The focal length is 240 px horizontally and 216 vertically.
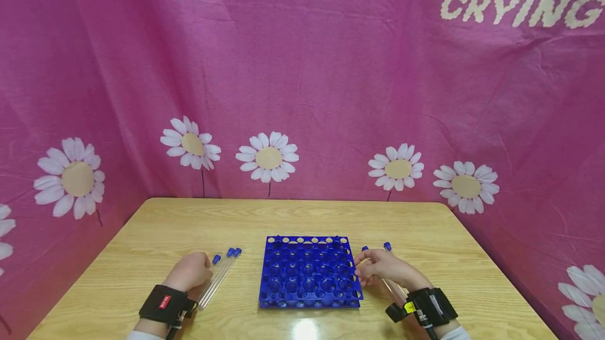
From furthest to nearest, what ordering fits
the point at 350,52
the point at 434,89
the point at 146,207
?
1. the point at 146,207
2. the point at 434,89
3. the point at 350,52

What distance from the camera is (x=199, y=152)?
706mm

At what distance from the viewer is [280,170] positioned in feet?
2.438

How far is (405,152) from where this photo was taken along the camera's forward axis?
693 mm

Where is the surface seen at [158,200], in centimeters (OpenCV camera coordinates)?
(-44.5, 10.8, 75.1)

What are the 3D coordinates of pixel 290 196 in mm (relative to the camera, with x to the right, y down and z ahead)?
(-26, 98, 796)

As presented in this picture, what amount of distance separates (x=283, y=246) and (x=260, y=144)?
12.50 inches

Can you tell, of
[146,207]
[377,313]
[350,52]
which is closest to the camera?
[377,313]

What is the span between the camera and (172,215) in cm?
70.4

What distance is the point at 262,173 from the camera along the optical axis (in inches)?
29.01

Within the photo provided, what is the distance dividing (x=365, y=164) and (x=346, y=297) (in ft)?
1.355

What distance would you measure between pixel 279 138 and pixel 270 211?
0.251m

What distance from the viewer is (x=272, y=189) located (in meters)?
0.779

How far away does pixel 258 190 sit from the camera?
0.774 meters

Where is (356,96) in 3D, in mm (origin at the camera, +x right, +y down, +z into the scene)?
(150, -214, 614)

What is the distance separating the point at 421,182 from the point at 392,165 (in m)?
0.140

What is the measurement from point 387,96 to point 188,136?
0.556 m

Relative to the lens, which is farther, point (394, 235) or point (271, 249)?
point (394, 235)

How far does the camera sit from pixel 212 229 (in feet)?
2.172

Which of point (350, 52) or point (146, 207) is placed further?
point (146, 207)

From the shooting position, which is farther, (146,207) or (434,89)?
(146,207)

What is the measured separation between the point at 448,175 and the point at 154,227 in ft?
2.912

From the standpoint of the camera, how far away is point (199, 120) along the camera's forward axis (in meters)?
0.617
